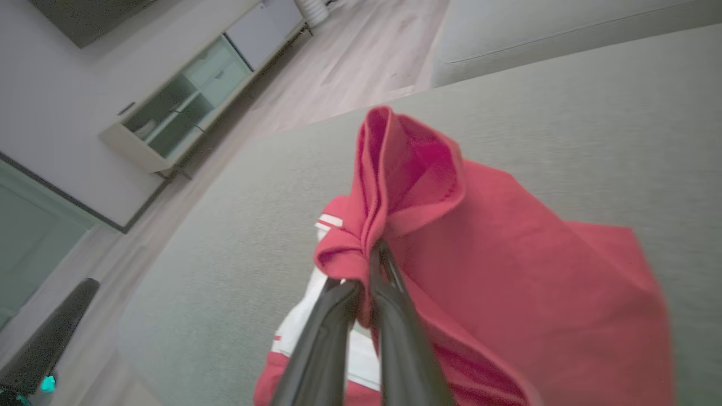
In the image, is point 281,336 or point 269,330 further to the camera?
point 269,330

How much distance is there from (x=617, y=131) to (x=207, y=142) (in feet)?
8.255

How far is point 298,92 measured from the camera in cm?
184.8

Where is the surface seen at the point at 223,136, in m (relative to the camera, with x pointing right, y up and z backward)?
(-1.037, 0.668, -2.076)

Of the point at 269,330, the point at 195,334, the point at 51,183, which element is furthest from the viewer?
the point at 51,183

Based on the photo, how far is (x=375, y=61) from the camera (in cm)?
154.6

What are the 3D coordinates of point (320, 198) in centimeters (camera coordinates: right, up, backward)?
(-5.1, 3.3, -33.9)

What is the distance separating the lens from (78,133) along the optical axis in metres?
1.604

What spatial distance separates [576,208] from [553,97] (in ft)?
0.453

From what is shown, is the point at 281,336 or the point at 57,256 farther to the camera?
the point at 57,256

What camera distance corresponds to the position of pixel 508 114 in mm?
272

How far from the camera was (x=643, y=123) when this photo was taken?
0.199 meters

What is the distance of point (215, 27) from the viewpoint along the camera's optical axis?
2163mm

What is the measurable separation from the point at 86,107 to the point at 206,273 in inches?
81.62

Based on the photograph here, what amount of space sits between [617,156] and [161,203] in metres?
2.273

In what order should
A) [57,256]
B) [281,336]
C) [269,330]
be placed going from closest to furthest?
[281,336] → [269,330] → [57,256]

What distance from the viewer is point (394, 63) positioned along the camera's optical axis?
55.54 inches

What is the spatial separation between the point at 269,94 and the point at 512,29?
208.7 centimetres

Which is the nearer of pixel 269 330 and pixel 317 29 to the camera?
pixel 269 330

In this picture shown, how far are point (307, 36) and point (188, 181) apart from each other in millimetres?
1973

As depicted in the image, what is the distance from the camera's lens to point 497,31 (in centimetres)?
44.9

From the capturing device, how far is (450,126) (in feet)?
0.990

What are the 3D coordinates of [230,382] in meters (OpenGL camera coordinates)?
(-0.126, -0.152, -0.265)
